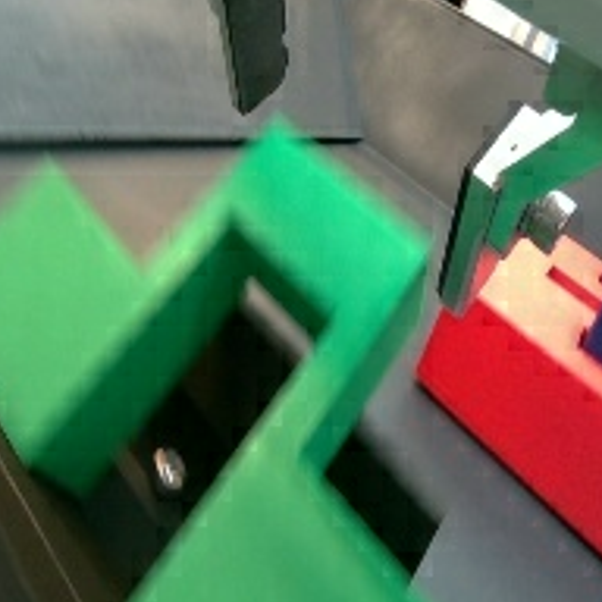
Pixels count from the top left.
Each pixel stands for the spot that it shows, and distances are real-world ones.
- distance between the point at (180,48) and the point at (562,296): 30.7 cm
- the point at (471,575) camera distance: 19.5 cm
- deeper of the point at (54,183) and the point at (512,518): the point at (512,518)
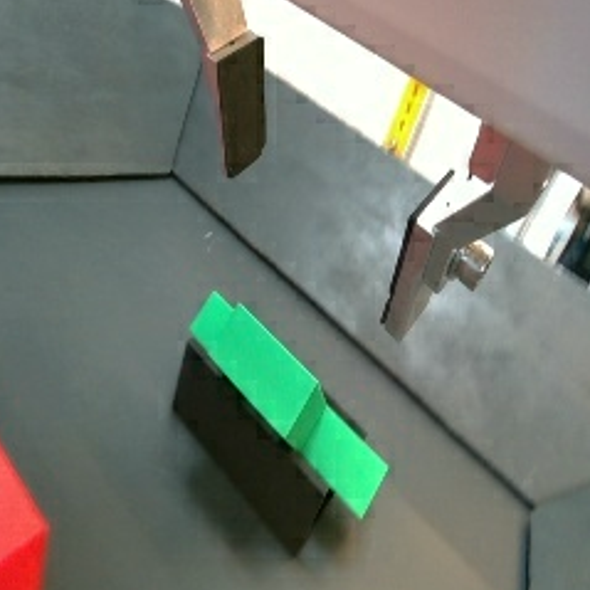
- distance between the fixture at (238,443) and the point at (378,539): 12.1 cm
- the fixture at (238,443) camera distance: 25.3 cm
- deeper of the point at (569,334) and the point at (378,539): the point at (569,334)
